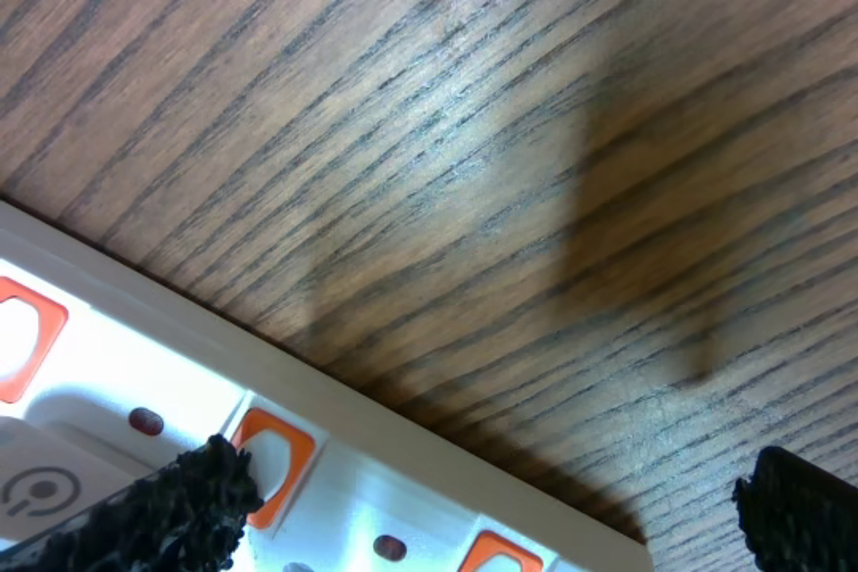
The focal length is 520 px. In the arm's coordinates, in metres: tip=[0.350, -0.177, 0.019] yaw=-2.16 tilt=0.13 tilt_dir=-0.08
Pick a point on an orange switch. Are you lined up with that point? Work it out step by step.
Orange switch: at (493, 545)
Where the gripper would land: (511, 397)
Offset right in the picture ≈ -0.002 m
Offset up in the picture ≈ -0.022 m
Picture right, in the arm's axes = (cos(yaw), sin(yaw)) = (cos(-2.16), sin(-2.16)) = (-0.556, -0.831)
Picture up, in the arm's axes = (-sin(yaw), cos(yaw)) = (0.831, -0.556)
Move = offset right × picture right + offset up × picture up = -0.002 × (-0.556, -0.831) + (-0.022) × (0.831, -0.556) = (-0.017, 0.014) m
Target = tip + move = (0.350, -0.177) + (-0.017, 0.014) = (0.333, -0.163) m
Distance to move = √((-0.017)² + 0.014²) = 0.022 m
Lined up (within 0.02 m)? 0.022 ≥ 0.02, so no
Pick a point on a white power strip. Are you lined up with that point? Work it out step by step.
White power strip: at (139, 375)
Where the gripper would land: (511, 397)
Offset right in the picture ≈ -0.073 m
Offset up in the picture ≈ 0.014 m
Picture right, in the arm's axes = (cos(yaw), sin(yaw)) = (cos(-2.16), sin(-2.16)) = (-0.556, -0.831)
Picture up, in the arm's axes = (-sin(yaw), cos(yaw)) = (0.831, -0.556)
Move = offset right × picture right + offset up × picture up = -0.073 × (-0.556, -0.831) + 0.014 × (0.831, -0.556) = (0.052, 0.053) m
Target = tip + move = (0.350, -0.177) + (0.052, 0.053) = (0.402, -0.124) m
Distance to move = √(0.052² + 0.053²) = 0.074 m
Lined up (within 0.02 m)? 0.074 ≥ 0.02, so no
